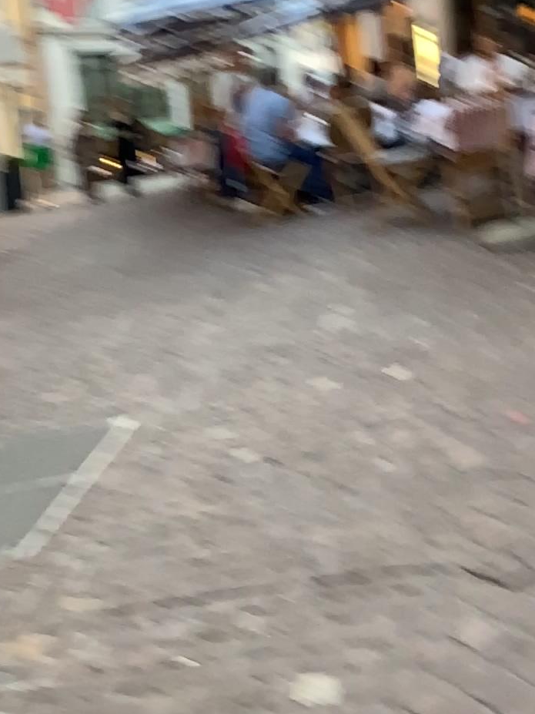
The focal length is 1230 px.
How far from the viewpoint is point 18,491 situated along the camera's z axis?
4350 mm

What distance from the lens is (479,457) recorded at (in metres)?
3.80

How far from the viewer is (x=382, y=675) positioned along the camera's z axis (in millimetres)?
2676

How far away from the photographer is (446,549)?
3.20 metres

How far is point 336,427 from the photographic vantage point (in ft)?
14.2

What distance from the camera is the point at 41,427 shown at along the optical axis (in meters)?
5.06

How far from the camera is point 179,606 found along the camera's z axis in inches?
126
